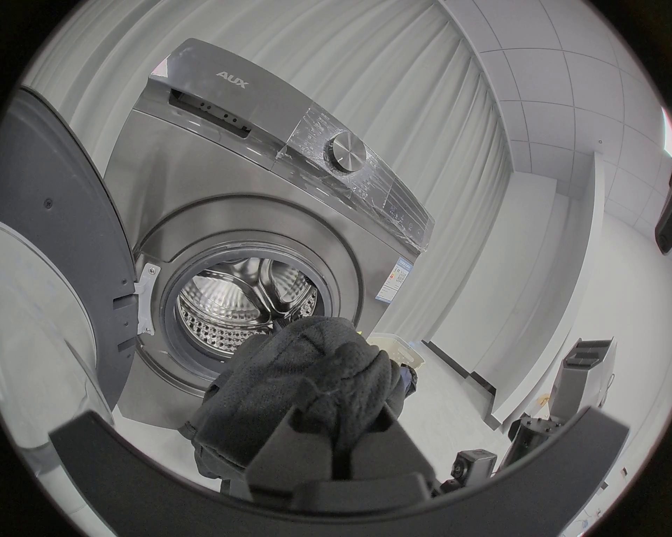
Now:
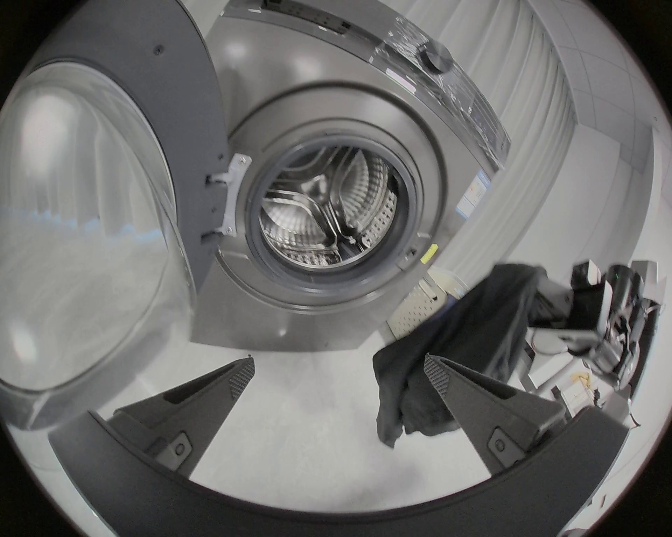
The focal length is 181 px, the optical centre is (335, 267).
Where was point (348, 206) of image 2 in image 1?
[280, 283]
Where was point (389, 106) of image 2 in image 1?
[296, 214]
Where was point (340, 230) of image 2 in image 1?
[274, 306]
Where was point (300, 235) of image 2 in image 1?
[235, 311]
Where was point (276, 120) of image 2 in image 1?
[180, 233]
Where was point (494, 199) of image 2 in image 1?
[433, 257]
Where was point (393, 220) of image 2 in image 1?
[314, 311]
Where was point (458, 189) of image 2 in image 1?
[376, 281]
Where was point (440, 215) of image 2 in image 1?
[360, 307]
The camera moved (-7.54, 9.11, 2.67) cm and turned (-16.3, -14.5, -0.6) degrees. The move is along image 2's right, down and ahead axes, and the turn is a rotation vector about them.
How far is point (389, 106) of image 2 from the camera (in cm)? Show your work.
Match in image 1: (296, 214)
Lens distortion: too large to triangulate
Depth by eye: about 20.9 cm
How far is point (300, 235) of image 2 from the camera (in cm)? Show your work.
Match in image 1: (235, 311)
Lens distortion: too large to triangulate
Depth by eye: about 63.9 cm
